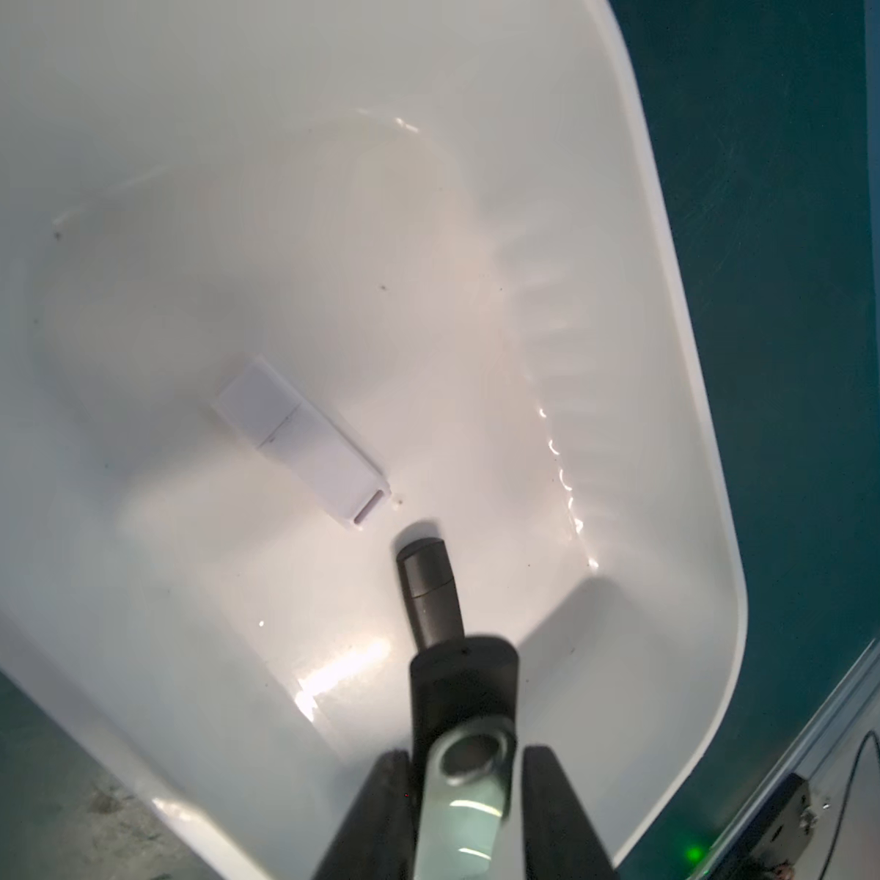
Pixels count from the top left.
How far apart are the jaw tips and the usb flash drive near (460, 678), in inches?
About 0.8 in.

